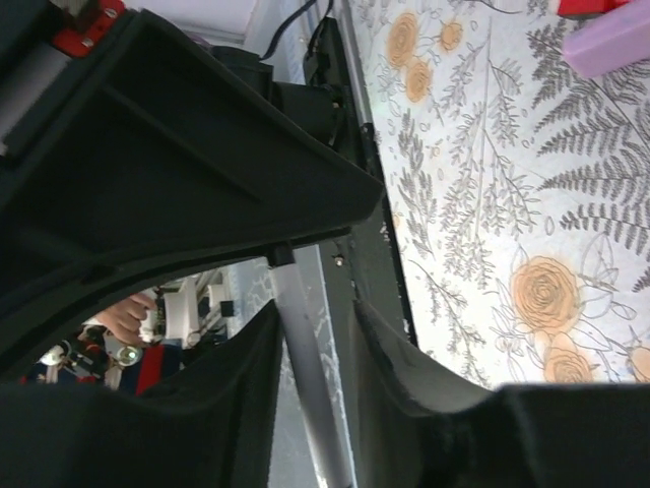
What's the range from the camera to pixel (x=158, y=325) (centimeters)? 103.2 centimeters
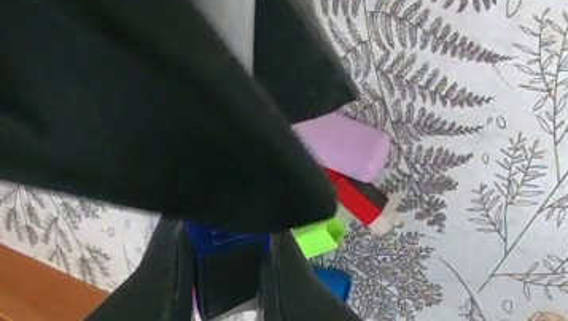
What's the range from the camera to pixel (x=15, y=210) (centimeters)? 41.2 centimeters
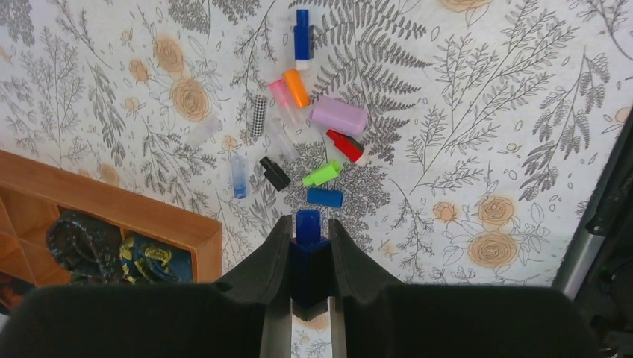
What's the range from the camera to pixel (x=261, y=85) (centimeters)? 26.9 centimeters
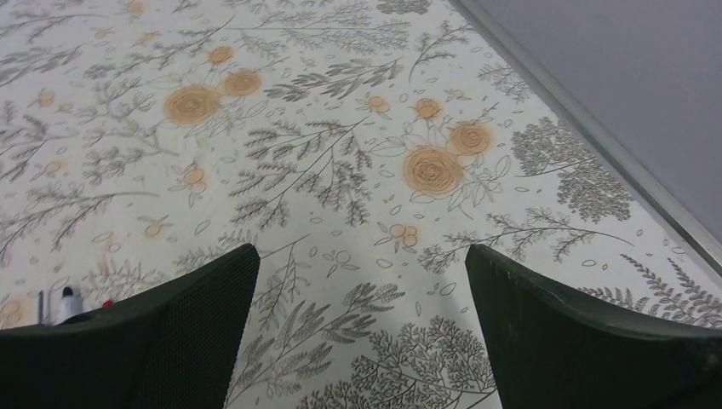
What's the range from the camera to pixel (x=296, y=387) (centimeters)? 18.1 centimeters
